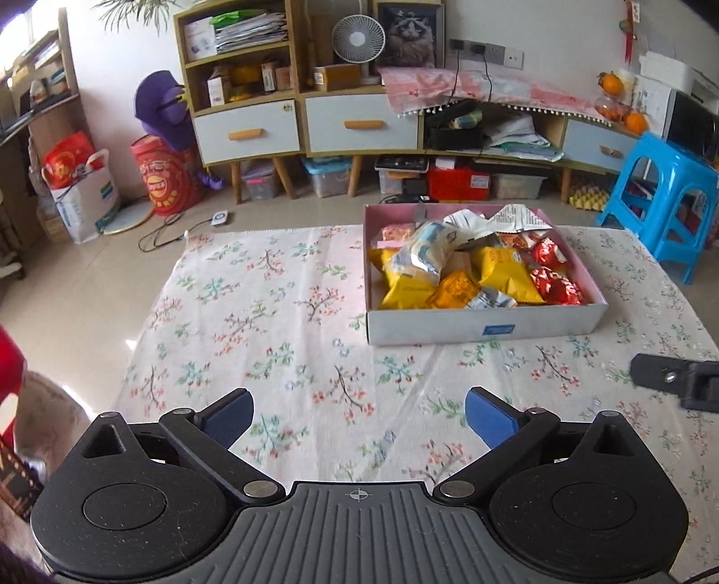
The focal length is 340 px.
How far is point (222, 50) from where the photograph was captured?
76.2 cm

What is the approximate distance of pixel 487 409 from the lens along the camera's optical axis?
0.11 metres

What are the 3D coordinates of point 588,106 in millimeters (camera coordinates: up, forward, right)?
(767, 868, 859)

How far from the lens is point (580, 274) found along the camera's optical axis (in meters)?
0.33

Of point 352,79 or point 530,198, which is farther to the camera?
point 530,198

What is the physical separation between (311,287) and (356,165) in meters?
0.88

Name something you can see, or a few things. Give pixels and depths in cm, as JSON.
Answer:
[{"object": "pink-lined white cardboard box", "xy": [485, 327], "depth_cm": 29.7}, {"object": "flower-printed white cloth", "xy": [288, 315], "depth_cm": 35.6}]

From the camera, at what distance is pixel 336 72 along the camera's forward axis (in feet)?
2.82

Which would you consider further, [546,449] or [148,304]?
[148,304]

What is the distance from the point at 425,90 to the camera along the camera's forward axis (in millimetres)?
884

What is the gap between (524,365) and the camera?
0.29 m

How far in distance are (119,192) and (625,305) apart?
6.319 feet

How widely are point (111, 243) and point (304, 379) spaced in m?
1.37

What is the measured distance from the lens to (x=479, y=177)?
1.10m

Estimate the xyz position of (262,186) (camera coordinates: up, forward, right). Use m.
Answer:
(0.471, 1.181, -0.374)

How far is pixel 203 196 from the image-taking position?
1.27 metres

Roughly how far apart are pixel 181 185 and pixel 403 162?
0.89 m

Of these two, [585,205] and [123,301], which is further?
[585,205]
